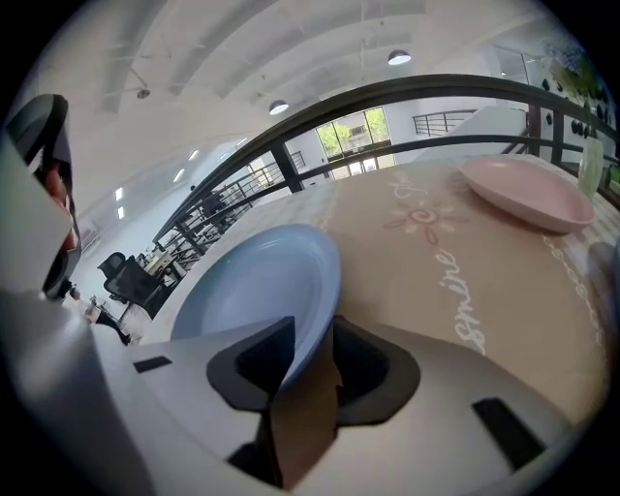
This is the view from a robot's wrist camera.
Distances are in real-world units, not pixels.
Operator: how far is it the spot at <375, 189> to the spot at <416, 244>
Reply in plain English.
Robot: Going straight from the spot at <375, 189> to the spot at <416, 244> covers 19.4 cm.
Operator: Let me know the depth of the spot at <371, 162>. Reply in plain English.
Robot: Judging by eye, the spot at <371, 162> is 671.9 cm from the camera.
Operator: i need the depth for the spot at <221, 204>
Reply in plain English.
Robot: From where the picture was taken, the spot at <221, 204> is about 328.1 cm away.
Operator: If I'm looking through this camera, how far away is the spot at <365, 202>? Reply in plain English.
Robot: From the viewpoint of this photo, the spot at <365, 202> is 26.5 cm away.
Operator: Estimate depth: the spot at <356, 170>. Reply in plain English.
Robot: The camera's distance to the spot at <356, 170> comes out to 726.9 cm.
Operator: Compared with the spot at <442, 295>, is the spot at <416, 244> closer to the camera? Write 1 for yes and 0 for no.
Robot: 0
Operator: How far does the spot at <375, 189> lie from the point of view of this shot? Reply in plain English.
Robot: Measured from the camera, the spot at <375, 189> is 29.5 cm away.
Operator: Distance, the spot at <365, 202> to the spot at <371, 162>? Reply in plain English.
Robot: The actual distance between the spot at <365, 202> and the spot at <371, 162> is close to 831.1 cm.
